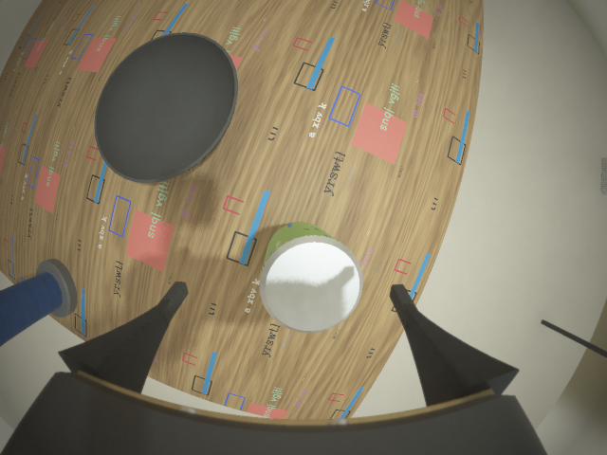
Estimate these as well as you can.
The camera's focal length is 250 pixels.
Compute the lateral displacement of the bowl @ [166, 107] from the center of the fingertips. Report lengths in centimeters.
15.2 cm left

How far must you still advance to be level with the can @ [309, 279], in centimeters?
4.4 cm

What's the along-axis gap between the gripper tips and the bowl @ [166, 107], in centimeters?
17.0 cm

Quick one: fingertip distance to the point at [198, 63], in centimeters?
26.4 cm

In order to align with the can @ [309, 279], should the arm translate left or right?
right

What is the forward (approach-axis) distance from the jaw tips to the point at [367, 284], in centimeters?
14.7 cm

